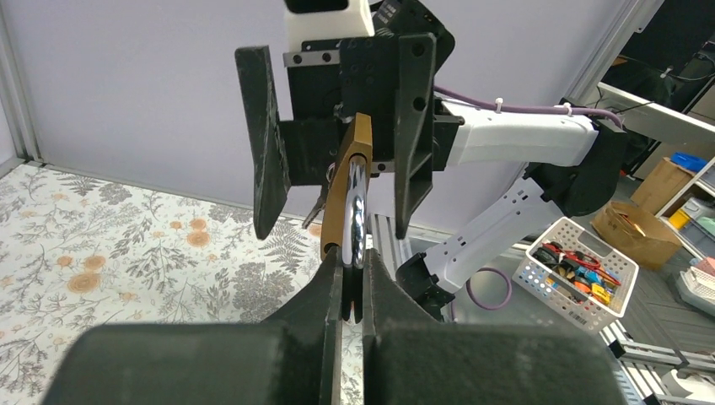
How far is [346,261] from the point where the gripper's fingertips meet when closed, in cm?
2.9

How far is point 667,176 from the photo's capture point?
3.400m

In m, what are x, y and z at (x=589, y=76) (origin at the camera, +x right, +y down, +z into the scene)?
(0.436, -0.246, 0.679)

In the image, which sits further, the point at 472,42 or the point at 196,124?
the point at 196,124

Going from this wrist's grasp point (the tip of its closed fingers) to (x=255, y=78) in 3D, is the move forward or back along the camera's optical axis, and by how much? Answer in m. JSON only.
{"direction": "forward", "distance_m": 0.080}

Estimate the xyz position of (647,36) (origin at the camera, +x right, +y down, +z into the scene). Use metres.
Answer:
(0.587, -0.345, 0.729)

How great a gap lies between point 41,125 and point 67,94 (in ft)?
0.323

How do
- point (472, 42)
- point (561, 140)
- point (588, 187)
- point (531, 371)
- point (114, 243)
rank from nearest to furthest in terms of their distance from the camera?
point (531, 371) < point (561, 140) < point (588, 187) < point (114, 243) < point (472, 42)

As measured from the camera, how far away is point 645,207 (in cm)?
351.5

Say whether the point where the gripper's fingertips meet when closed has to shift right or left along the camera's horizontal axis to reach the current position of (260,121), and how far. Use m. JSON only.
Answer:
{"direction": "left", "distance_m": 0.060}

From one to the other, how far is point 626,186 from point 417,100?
15.692 ft

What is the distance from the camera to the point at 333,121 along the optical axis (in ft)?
0.831

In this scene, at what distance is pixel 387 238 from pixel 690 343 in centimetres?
245.1

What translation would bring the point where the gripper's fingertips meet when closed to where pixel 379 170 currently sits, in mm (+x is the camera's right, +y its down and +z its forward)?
(17, -46, 125)

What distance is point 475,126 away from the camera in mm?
363

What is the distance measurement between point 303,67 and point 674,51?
33.03 inches

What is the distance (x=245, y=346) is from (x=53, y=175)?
87.5cm

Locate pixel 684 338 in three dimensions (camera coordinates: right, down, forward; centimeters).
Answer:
(195.8, 79.6, 216.3)

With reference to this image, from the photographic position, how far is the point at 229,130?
0.737 m

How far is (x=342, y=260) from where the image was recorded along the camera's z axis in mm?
122

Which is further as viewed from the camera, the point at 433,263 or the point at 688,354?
the point at 688,354

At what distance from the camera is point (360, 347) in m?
0.588

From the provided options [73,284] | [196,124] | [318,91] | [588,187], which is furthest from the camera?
[196,124]

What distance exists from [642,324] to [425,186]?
8.591ft

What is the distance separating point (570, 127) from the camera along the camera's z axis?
0.395 meters

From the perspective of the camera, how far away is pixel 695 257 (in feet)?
9.793
